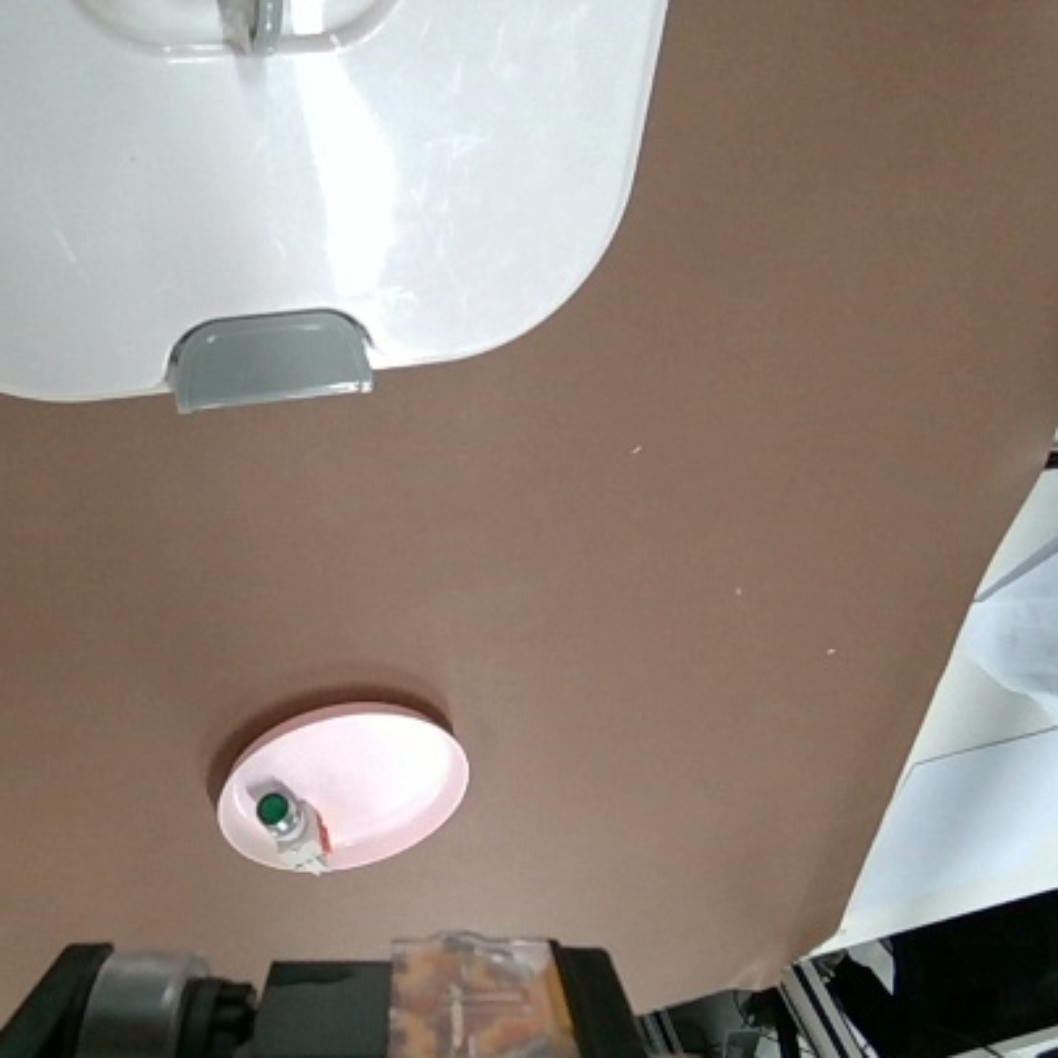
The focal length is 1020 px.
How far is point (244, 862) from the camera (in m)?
0.796
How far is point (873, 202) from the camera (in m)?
0.509
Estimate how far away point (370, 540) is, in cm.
59.1
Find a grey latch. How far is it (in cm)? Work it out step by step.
Location: (252, 360)
Edges: (170, 370), (365, 347)
Apparent span = √((365 − 170)² + (370 − 347)²) = 196 px
Real span ≈ 6.2 cm
Depth = focal length × real span ÷ apparent span = 1020 × 6.2 ÷ 196 = 32.3 cm
